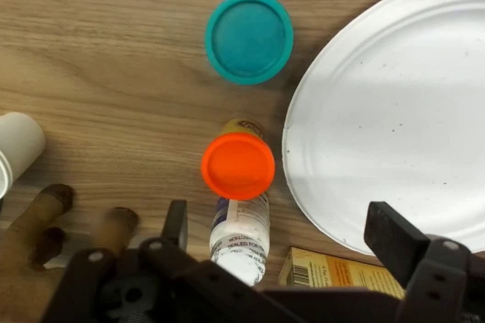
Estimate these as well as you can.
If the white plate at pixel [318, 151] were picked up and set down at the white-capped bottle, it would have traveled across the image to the left.
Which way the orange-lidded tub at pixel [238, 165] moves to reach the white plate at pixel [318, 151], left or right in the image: right.
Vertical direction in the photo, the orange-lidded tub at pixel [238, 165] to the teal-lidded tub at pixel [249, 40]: up.
